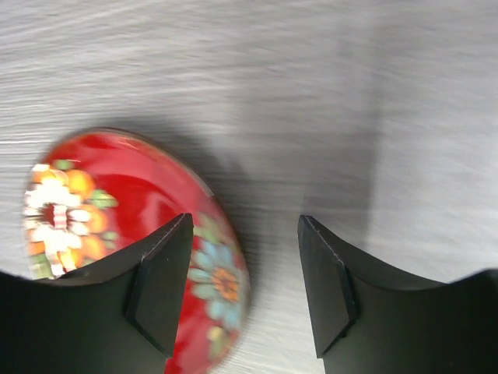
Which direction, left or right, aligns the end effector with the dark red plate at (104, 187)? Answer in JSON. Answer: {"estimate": "left"}
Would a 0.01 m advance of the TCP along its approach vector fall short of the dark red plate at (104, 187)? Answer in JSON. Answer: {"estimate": true}
